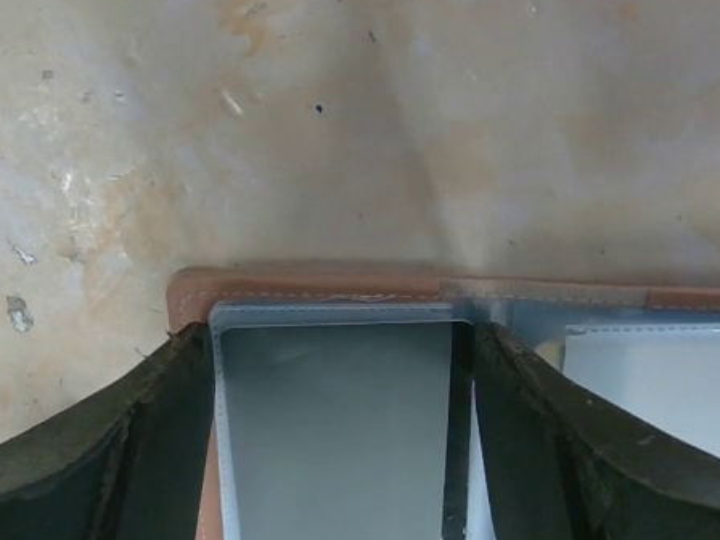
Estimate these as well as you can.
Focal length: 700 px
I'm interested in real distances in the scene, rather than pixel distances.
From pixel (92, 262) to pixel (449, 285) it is 0.077 m.
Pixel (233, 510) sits 0.163 m from the camera.
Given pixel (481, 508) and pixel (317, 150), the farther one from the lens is pixel (481, 508).
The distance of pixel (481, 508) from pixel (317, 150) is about 0.091 m.
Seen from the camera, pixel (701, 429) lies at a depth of 0.155 m.
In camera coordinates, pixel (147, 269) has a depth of 0.148 m.
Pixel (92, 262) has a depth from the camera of 0.148 m.
